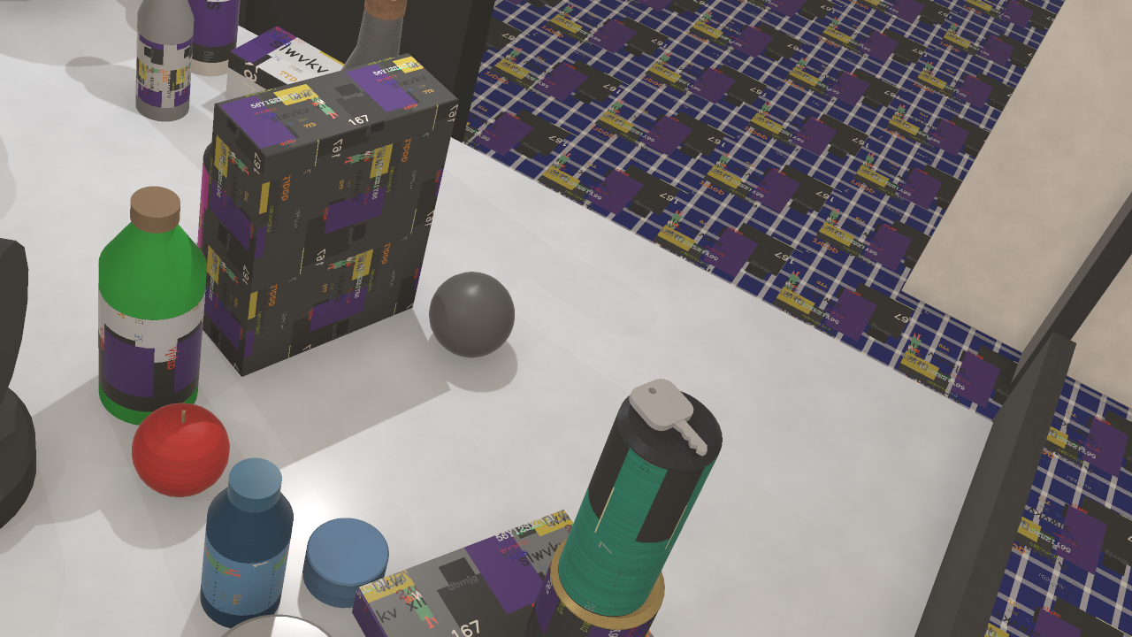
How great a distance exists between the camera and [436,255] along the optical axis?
1.12 m

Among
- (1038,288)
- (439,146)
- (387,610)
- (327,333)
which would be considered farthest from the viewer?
(1038,288)

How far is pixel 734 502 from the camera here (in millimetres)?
1000

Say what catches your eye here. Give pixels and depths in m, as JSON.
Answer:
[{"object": "can", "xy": [635, 510], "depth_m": 0.650}, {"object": "ball", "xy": [471, 314], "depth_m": 0.995}]

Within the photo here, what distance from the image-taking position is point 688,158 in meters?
2.73

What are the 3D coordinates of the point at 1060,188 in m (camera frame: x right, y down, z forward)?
(0.867, -0.229, 2.319)

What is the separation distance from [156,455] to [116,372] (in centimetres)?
7.7

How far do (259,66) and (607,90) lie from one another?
5.828 ft

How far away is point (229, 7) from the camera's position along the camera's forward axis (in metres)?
1.18

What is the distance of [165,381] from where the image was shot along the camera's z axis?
0.90 m

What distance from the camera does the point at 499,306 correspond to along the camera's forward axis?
3.296ft

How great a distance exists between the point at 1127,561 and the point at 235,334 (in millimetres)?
1760

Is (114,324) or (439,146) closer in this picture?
(114,324)

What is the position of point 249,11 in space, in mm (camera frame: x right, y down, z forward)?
(-603, -584, 2524)

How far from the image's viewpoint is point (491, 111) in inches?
105.76

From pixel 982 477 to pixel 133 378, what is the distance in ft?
2.09

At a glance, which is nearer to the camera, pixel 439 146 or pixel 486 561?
pixel 486 561

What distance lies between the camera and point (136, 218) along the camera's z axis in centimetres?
81.9
